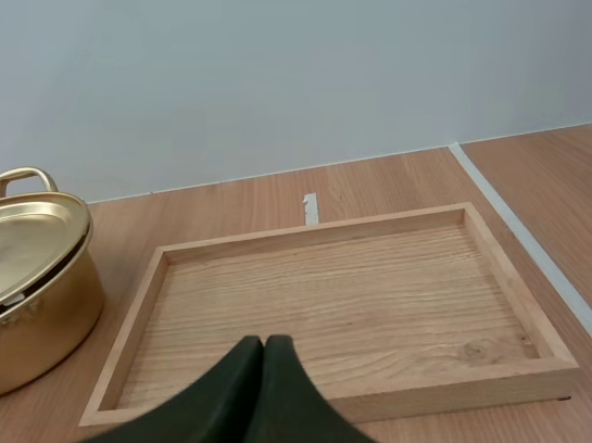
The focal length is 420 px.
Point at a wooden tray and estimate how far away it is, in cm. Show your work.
Position in the image: (408, 312)
Edge pixels: (112, 349), (533, 298)
Size in pixels = √((533 - 112)² + (349 - 298)²) = 424 px
Actual size ≈ 26.1 cm
Depth = focal length · actual size / size in pixels = 420 · 26.1 / 424 = 25.9 cm
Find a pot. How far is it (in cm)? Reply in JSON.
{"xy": [32, 285], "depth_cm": 25.5}
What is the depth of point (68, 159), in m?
0.46
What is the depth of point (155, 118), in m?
0.44
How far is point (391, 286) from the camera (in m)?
0.29
